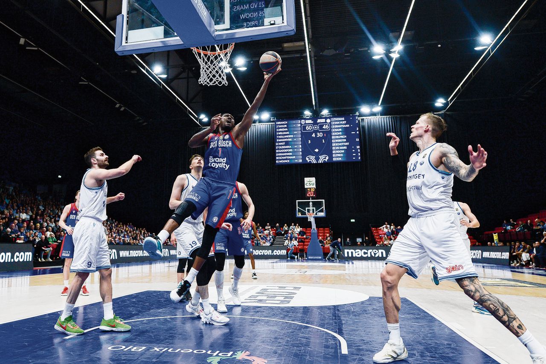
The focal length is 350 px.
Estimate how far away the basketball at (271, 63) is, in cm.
388.3
